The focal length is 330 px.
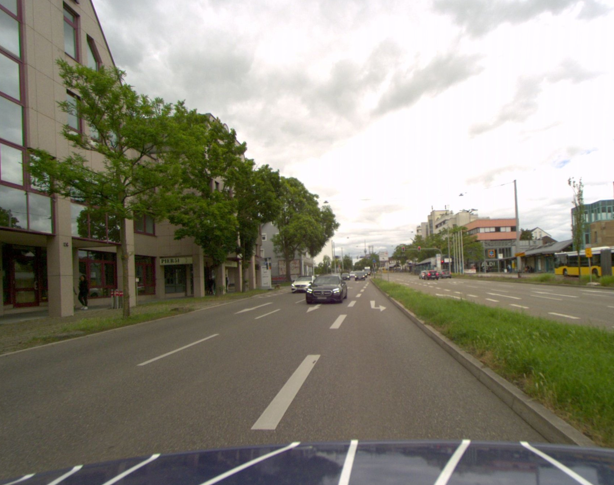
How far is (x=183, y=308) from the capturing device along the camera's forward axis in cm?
1809

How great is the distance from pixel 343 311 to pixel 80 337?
8.80 m

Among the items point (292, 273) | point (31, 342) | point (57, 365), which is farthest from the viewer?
point (292, 273)

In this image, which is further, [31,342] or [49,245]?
[49,245]

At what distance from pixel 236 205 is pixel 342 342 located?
1603 centimetres

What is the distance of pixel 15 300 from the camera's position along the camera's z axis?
699 inches

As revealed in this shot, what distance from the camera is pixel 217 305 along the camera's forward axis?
19.3 meters

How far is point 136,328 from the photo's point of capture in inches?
461

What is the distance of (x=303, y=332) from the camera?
944cm

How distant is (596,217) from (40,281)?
5262 centimetres

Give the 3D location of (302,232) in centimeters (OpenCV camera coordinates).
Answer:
(-24, -110, 4211)

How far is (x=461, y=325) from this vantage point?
705 centimetres

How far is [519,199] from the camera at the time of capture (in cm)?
3304

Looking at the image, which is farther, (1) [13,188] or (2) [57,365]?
(1) [13,188]

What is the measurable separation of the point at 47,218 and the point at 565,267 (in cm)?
4491

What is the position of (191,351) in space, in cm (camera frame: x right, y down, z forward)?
(-260, 252, 788)

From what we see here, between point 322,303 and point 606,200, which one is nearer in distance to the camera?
point 322,303

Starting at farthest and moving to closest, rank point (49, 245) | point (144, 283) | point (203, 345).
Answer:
point (144, 283) → point (49, 245) → point (203, 345)

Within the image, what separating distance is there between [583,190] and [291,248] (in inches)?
1448

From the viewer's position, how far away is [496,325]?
6.70 m

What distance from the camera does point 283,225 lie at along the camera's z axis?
157 ft

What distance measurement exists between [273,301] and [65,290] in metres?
9.54

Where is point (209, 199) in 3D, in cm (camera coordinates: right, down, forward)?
(-632, -280, 2402)
